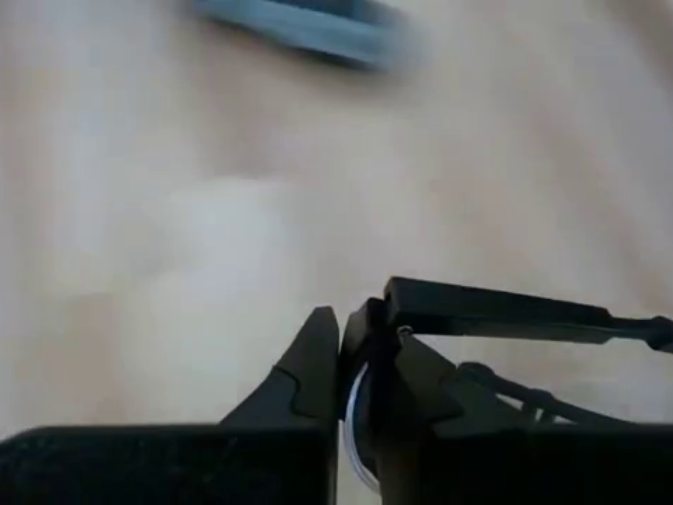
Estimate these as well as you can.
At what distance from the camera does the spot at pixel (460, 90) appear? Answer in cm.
The camera is 20 cm from the spot at pixel (460, 90).

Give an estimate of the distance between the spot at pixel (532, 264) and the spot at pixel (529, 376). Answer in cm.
Estimated: 4 cm.

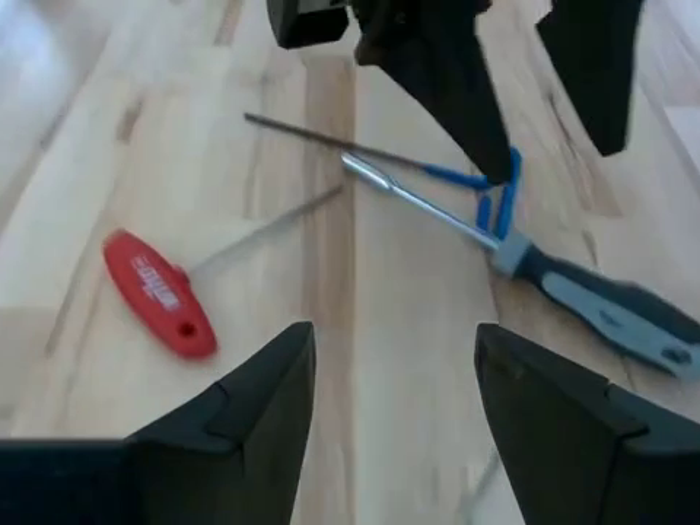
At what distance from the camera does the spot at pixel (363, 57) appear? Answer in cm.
The camera is 20 cm from the spot at pixel (363, 57).

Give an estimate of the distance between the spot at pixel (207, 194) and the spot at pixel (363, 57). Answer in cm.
Estimated: 11 cm.

